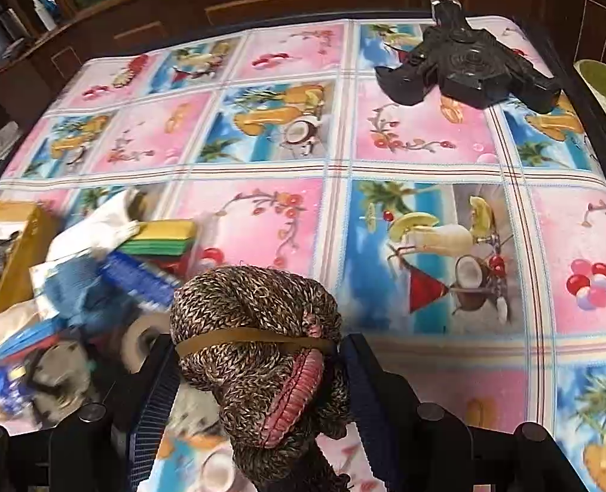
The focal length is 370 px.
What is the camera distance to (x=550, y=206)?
0.250 m

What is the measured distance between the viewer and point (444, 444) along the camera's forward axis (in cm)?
6.5

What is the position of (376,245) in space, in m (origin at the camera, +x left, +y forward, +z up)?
(-0.053, 0.264, 0.001)

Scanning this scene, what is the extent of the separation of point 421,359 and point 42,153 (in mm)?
541

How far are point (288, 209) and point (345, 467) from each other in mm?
195

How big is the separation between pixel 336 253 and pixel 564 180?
0.698 ft

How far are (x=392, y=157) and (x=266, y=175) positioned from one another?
110mm

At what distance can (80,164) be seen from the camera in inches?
15.58

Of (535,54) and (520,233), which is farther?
(535,54)

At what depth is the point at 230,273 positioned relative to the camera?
118 mm

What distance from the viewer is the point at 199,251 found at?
28.8 cm

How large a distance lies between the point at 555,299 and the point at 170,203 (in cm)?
32.6

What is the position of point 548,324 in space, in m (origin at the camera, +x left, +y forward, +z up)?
(-0.166, 0.205, -0.051)

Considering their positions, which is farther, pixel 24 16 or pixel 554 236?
pixel 24 16

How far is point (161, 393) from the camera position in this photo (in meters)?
0.087

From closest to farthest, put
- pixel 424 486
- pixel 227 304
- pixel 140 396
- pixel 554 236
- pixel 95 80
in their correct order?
pixel 424 486
pixel 140 396
pixel 227 304
pixel 554 236
pixel 95 80

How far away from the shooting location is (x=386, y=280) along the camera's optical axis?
0.815ft

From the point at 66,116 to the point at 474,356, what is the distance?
0.603 metres

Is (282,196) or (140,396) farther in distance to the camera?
(282,196)

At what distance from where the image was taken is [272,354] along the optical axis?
101mm

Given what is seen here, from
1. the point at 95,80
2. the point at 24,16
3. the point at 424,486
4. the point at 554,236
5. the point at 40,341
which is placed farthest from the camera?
the point at 24,16

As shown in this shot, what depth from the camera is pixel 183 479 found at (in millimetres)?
196

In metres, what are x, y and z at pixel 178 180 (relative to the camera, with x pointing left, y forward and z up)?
(0.118, 0.338, 0.064)
